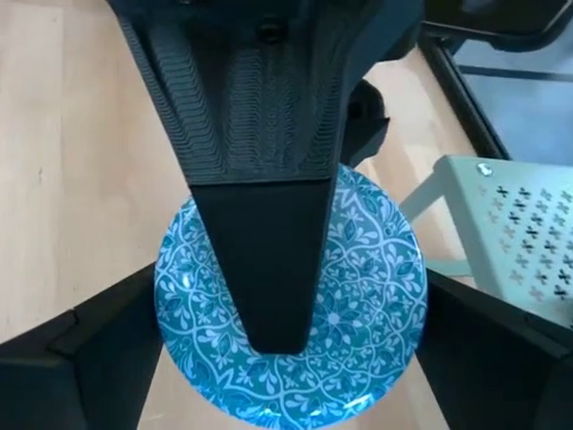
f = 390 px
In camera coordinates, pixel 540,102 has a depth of 218.8 cm.
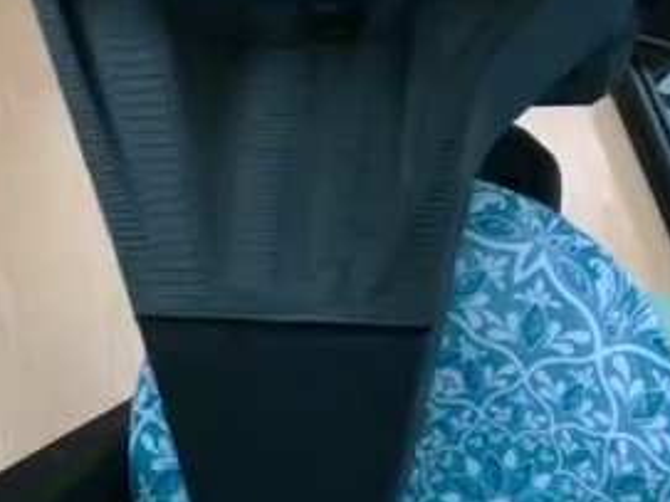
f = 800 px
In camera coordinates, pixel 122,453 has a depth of 8.7 cm.
